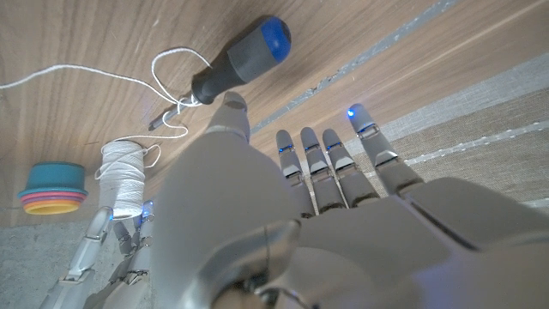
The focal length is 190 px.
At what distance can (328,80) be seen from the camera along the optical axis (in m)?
0.26

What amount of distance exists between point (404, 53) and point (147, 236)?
41.9 centimetres

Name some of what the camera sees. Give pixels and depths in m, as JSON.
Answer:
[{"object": "screwdriver handle", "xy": [244, 59], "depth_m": 0.165}, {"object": "spool", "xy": [123, 175], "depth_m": 0.273}, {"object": "stacking cups", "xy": [52, 186], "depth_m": 0.287}]

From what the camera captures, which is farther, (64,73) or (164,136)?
(164,136)

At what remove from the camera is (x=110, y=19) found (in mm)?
144

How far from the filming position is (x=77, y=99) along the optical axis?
204 millimetres

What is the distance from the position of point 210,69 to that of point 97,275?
88.2cm

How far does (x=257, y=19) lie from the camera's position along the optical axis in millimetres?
165

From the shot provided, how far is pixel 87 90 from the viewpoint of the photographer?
196mm

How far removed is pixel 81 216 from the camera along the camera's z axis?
0.65 meters

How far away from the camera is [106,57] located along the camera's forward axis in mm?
169

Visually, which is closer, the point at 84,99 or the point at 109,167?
the point at 84,99

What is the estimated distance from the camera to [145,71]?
190 mm

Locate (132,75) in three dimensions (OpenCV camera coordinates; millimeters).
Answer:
(-144, -82, 192)

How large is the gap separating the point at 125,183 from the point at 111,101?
0.11 metres

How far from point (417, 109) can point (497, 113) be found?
0.11m

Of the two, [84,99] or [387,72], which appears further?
[387,72]

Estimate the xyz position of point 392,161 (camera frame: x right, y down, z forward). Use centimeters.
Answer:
(5.7, -0.1, 9.2)
